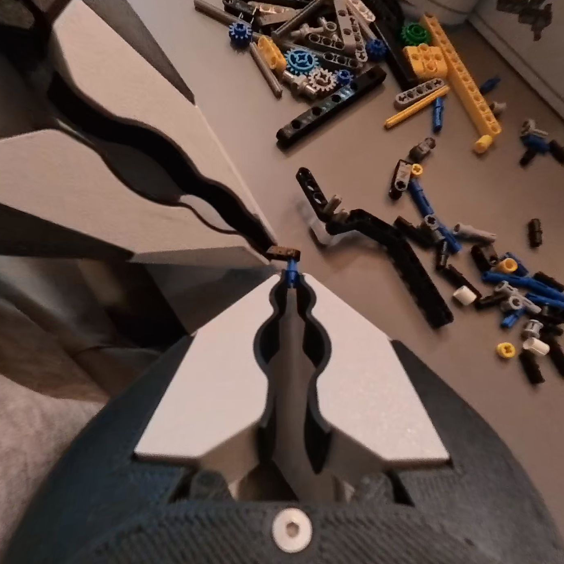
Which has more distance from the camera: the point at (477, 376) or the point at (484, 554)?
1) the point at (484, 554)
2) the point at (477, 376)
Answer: 2)
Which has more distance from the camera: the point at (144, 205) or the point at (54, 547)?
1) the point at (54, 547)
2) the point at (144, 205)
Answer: 2)
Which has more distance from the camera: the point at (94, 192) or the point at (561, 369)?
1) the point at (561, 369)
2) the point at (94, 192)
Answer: 1)
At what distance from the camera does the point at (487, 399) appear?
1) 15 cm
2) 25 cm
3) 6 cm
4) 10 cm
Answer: 1)
